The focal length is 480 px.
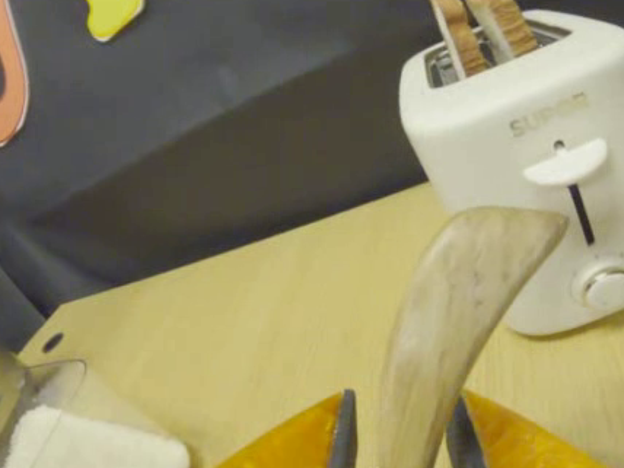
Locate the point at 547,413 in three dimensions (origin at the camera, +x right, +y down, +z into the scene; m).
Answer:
(0.121, 0.110, 0.216)

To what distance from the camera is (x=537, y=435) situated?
103 mm

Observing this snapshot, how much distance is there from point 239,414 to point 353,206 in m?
0.320

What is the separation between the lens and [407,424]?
9.5cm

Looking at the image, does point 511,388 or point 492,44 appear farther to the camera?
point 492,44

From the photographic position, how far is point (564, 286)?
0.750 feet

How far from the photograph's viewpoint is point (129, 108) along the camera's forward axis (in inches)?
22.48

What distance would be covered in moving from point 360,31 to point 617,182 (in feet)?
0.994

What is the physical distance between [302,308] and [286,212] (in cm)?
20.1

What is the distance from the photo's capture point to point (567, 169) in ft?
0.623

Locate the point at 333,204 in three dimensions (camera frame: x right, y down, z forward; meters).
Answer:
(0.025, -0.041, 0.577)

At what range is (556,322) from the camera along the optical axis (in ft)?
0.798

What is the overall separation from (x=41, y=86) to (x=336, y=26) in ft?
1.613

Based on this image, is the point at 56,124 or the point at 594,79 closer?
the point at 594,79

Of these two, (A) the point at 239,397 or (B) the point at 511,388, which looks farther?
(A) the point at 239,397

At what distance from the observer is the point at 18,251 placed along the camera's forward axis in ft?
3.180

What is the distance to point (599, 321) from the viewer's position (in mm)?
243
